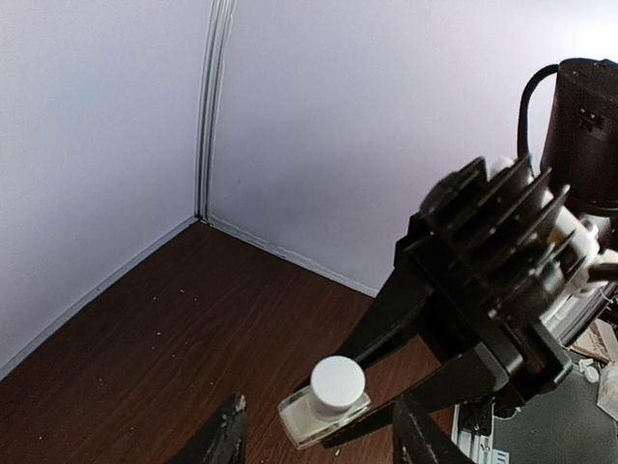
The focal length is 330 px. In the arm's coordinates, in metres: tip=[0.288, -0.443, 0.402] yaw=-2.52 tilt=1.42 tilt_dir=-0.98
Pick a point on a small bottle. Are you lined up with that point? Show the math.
Small bottle: at (333, 400)
Spot straight below the gripper: (321, 410)
Gap right in the image: about 0.001 m
Gap up in the image: about -0.002 m
Image right, in the arm's axes = (cos(yaw), sin(yaw)) = (cos(-2.52), sin(-2.52)) = (-0.813, -0.582)
Image up, in the arm's axes = (-sin(yaw), cos(yaw)) = (0.582, -0.813)
Move = gap right * image right + gap up * image up = 0.001 * (-0.813, -0.582) + (-0.002) * (0.582, -0.813) = (-0.002, 0.001) m
Target = tip + move = (0.288, -0.443) + (-0.002, 0.001) = (0.286, -0.442) m
Distance to move = sqrt((-0.002)^2 + 0.001^2) = 0.002 m
Lined up (within 0.02 m)? 0.002 < 0.02, so yes
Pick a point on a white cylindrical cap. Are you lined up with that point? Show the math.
White cylindrical cap: at (338, 379)
Spot straight below the gripper: (321, 410)
Gap right in the image: about 0.002 m
Gap up in the image: about 0.004 m
Image right, in the arm's axes = (cos(yaw), sin(yaw)) = (cos(-2.52), sin(-2.52)) = (-0.813, -0.582)
Image up, in the arm's axes = (-sin(yaw), cos(yaw)) = (0.582, -0.813)
Move = gap right * image right + gap up * image up = 0.002 * (-0.813, -0.582) + 0.004 * (0.582, -0.813) = (0.001, -0.004) m
Target = tip + move = (0.288, -0.443) + (0.001, -0.004) = (0.289, -0.447) m
Distance to move = sqrt(0.001^2 + (-0.004)^2) = 0.004 m
Lined up (within 0.02 m)? 0.004 < 0.02, so yes
